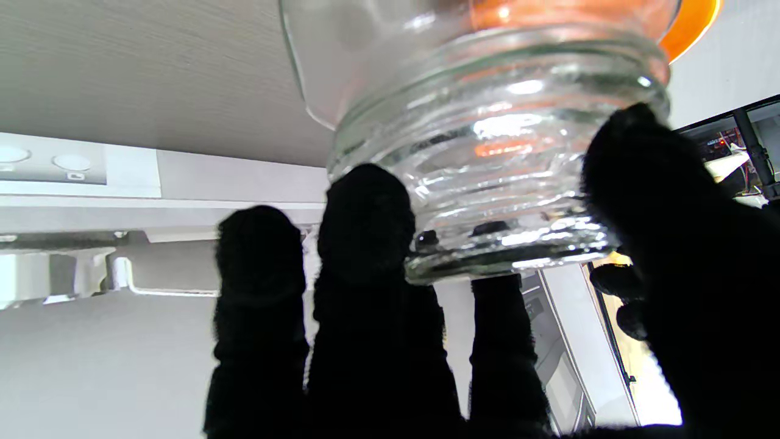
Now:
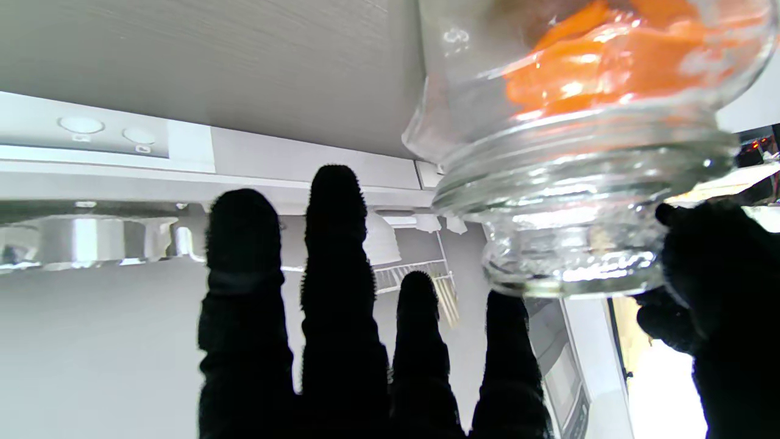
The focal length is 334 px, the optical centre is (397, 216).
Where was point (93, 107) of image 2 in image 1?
[18, 134]
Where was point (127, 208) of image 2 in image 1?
[54, 240]
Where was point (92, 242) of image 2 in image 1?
[11, 280]
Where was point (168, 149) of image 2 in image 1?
[106, 174]
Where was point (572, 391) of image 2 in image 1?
[574, 402]
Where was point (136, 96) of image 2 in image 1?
[64, 118]
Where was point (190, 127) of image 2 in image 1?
[131, 151]
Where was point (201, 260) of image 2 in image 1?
[145, 291]
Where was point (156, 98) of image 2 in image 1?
[86, 120]
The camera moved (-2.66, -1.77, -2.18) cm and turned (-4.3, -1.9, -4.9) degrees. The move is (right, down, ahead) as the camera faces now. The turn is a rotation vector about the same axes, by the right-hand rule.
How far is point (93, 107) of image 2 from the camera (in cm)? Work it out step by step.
Match in image 1: (18, 134)
Lens distortion: too large to triangulate
Depth by eye ~ 30.9 cm
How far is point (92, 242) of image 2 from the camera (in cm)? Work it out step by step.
Match in image 1: (11, 280)
Lens distortion: too large to triangulate
Depth by eye ~ 27.6 cm
